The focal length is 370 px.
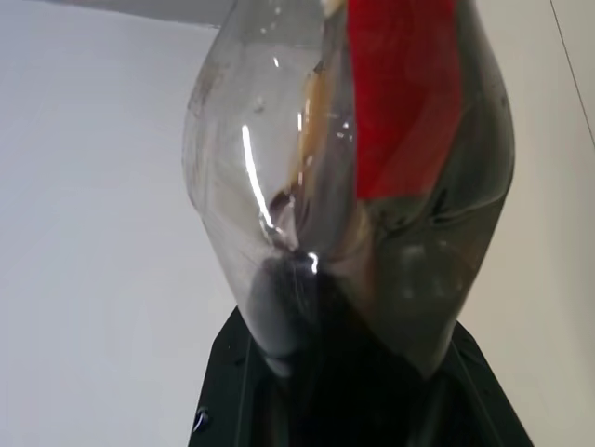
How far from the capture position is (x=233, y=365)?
2.53 inches

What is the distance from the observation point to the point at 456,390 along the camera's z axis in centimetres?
6.5

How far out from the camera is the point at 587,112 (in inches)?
8.81

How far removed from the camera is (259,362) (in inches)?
2.55

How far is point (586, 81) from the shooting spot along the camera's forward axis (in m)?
0.226

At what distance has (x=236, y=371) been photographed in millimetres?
63

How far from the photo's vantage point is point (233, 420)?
5.5 cm

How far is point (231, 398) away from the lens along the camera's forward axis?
0.192ft

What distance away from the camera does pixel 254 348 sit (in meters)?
0.067
